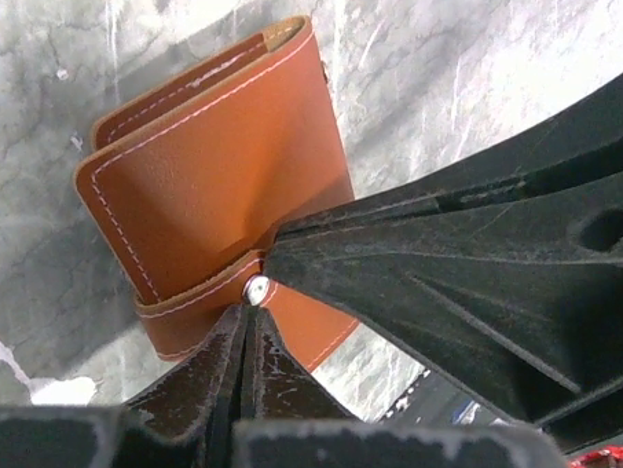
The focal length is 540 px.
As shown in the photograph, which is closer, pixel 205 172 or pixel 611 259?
pixel 611 259

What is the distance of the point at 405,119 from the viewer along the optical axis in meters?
0.213

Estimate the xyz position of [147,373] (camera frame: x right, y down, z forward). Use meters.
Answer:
(-0.049, 0.042, 0.156)

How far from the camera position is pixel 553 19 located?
28.0 cm

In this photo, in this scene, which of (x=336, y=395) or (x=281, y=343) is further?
(x=336, y=395)

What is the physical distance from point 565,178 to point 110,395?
0.419ft

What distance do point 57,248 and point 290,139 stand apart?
0.213 feet

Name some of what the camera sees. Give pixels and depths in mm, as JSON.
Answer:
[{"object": "card holder", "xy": [220, 182], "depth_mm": 132}, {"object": "snap", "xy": [259, 288], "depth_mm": 147}]

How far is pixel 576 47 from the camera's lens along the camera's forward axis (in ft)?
1.014

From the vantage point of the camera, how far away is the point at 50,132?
4.63 inches

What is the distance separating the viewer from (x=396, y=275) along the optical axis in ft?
0.426

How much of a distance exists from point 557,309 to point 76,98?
0.391 ft

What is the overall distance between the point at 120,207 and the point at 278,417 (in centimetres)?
6.6

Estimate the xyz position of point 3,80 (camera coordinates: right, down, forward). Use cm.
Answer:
(-6.4, -3.2, 10.8)

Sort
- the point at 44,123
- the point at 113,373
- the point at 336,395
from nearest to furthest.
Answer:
1. the point at 44,123
2. the point at 113,373
3. the point at 336,395

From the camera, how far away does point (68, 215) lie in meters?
0.125

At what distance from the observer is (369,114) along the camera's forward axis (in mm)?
196

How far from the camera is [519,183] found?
11.6 centimetres
